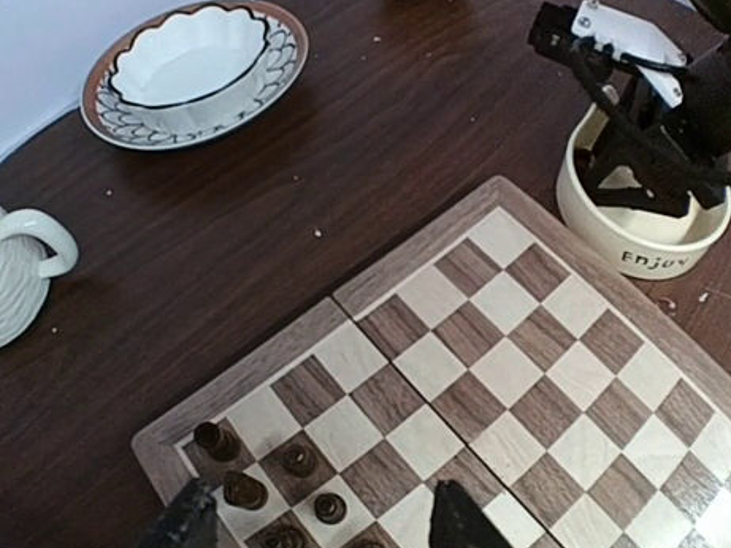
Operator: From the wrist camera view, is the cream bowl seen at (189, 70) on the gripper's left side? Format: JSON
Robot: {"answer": true}
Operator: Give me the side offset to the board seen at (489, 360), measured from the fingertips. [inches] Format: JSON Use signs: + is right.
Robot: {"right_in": 3.5}
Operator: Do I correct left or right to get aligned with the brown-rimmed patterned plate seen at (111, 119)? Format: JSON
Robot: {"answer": "left"}
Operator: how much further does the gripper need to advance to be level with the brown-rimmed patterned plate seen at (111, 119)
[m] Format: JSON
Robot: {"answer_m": 0.350}
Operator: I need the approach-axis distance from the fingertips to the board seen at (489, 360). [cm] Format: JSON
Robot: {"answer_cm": 15.7}
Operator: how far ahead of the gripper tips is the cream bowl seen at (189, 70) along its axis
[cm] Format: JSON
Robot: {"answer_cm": 41.6}
